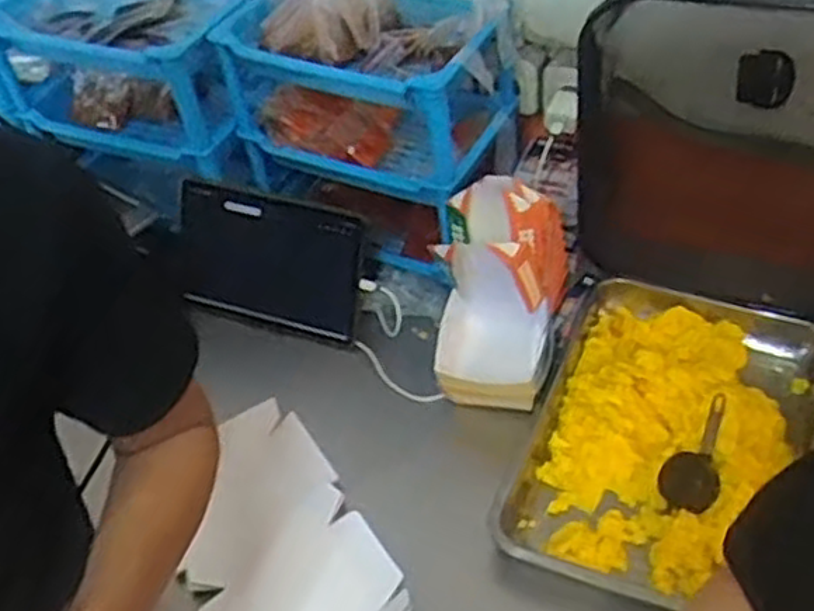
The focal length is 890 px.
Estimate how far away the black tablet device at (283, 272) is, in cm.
108.9
